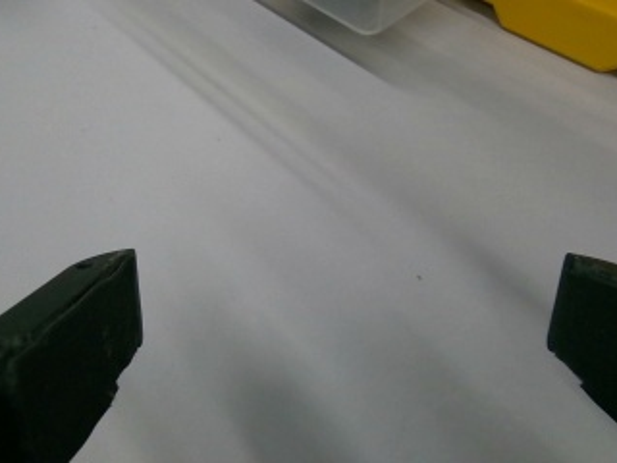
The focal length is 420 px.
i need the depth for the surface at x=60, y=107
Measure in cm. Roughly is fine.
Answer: 18 centimeters
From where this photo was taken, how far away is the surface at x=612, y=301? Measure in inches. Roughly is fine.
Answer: 3 inches
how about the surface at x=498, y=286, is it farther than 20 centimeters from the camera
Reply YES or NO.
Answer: NO
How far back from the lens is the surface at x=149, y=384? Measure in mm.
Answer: 122 millimeters
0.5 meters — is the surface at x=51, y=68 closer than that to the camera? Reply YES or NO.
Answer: YES
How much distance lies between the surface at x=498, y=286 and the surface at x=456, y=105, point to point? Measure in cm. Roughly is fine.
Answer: 8 centimeters
